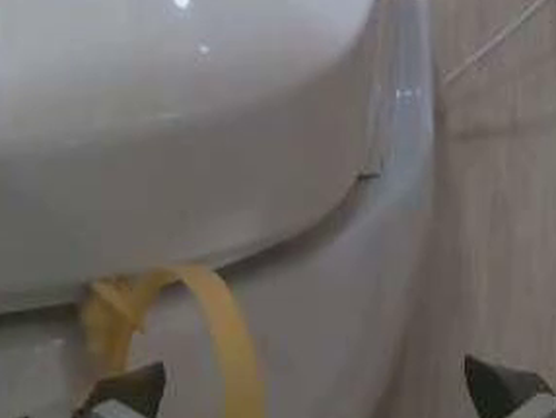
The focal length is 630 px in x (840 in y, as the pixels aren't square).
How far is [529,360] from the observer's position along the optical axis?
753mm

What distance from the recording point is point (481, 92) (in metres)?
0.766

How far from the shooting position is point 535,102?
0.747m

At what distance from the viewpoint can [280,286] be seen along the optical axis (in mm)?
313

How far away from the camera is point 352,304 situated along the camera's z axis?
365 mm

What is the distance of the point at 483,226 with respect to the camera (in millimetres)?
774
